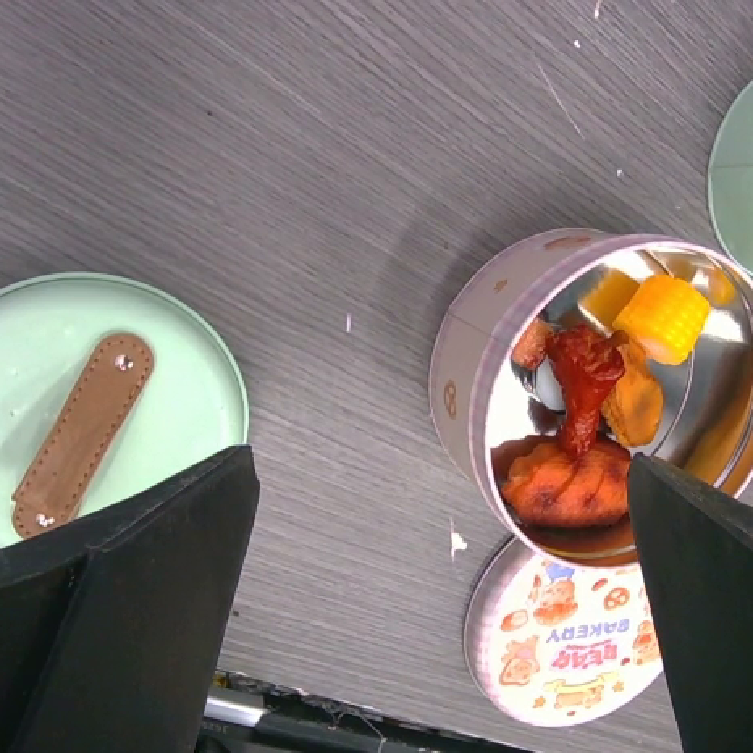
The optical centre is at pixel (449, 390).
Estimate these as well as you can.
Question: Relative to the gripper's fingertips, what are the x, y and z of the printed bakery lid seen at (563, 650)? Camera axes x right, y up, z backward; units centimetres.
Answer: (6.2, -12.0, -18.1)

Question: Output the position of the food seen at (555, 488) minus the position of the fingertips, along camera axes x right, y up, z backward, in centimetres.
Answer: (4.8, -2.6, -12.7)

